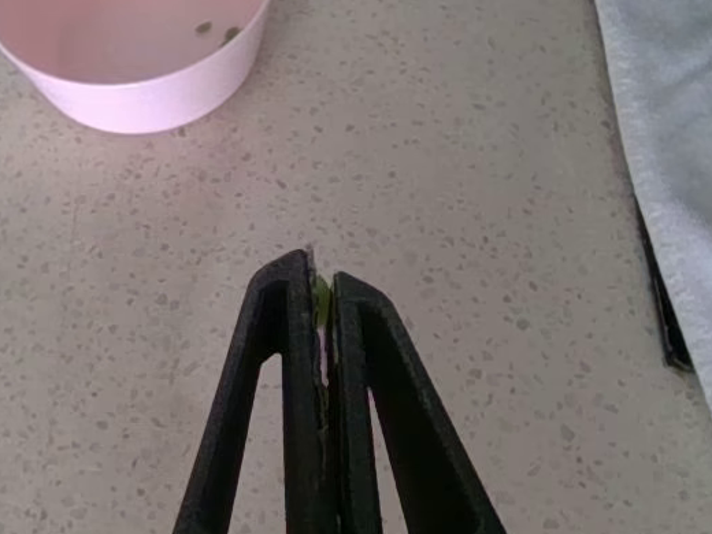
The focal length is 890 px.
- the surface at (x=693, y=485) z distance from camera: 296 mm
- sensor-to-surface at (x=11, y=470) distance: 292 mm
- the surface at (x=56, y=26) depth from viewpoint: 389 mm
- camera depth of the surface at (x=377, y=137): 364 mm
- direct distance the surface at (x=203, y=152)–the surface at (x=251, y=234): 44 mm
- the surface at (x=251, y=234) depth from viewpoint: 340 mm
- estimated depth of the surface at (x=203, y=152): 359 mm
